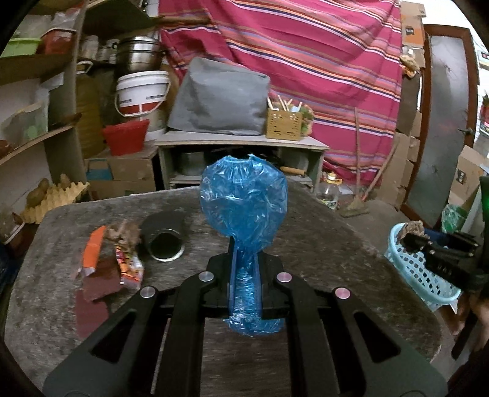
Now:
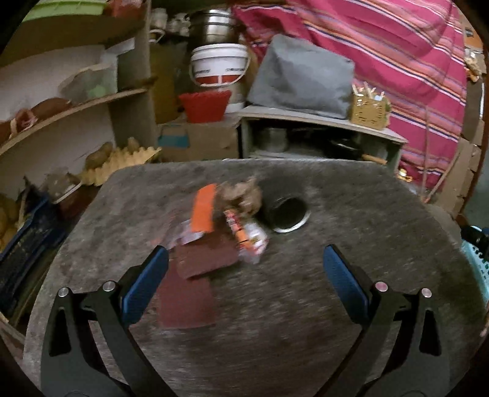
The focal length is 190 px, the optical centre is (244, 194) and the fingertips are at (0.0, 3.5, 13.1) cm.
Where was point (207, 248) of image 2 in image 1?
[103, 278]
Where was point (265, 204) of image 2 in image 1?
[144, 239]
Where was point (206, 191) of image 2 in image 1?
[98, 232]
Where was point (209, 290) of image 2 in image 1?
[106, 311]
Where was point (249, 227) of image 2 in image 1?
[134, 259]
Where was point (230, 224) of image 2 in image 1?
[117, 258]
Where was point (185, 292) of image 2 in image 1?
[91, 312]
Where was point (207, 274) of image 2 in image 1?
[103, 299]
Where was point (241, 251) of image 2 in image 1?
[122, 281]
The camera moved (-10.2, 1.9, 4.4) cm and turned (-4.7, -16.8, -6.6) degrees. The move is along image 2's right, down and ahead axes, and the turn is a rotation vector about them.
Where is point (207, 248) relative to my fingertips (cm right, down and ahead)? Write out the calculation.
Same point in image 1: (103, 278)
Lens distortion: too large to triangulate
Depth: about 19.8 cm
Right of the camera: about -4.0 cm
Down from the camera: about 5.8 cm
Offset = (right, down, depth) - fingertips = (-4.0, 5.8, 19.8) - (0.0, 3.5, 13.1) = (-4.0, 2.3, 6.7) cm
Would closing now pinch that exact spot? no
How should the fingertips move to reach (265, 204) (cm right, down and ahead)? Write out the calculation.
Same point in image 1: (144, 239)
Lens distortion: too large to triangulate
Depth: about 24.2 cm
Right of the camera = (x - centre x) * depth / focal length = (265 - 244) * 24.2 / 190 = 2.7 cm
Down from the camera = (y - centre y) * depth / focal length = (204 - 194) * 24.2 / 190 = 1.3 cm
Offset = (right, down, depth) - fingertips = (2.7, 1.3, 24.2) - (0.0, 3.5, 13.1) = (2.7, -2.2, 11.1) cm
Would closing now pinch that exact spot? no
